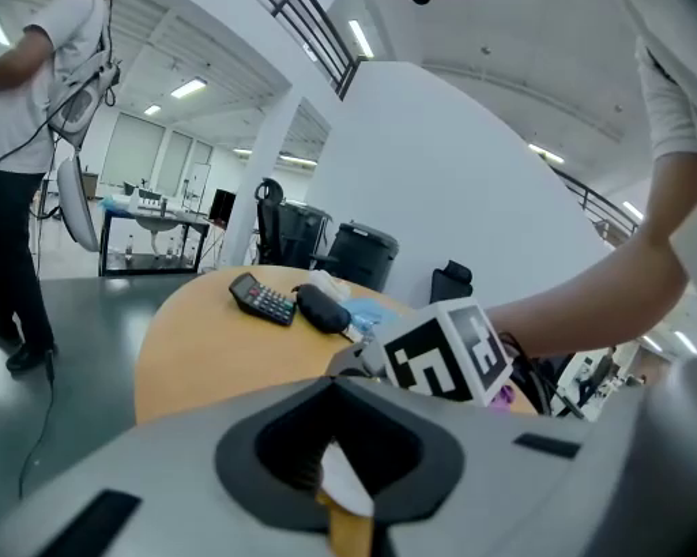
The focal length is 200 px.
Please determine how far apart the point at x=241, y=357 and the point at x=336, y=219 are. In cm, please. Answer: About 244.5 cm.
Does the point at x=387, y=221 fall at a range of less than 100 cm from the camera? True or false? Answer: false
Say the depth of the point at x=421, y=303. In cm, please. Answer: Roughly 224.9 cm.
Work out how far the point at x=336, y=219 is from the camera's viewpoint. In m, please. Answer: It's 2.555 m away.
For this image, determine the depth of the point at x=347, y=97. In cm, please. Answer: It's about 243.7 cm away.
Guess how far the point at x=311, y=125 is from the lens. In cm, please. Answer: Depth: 270.0 cm.
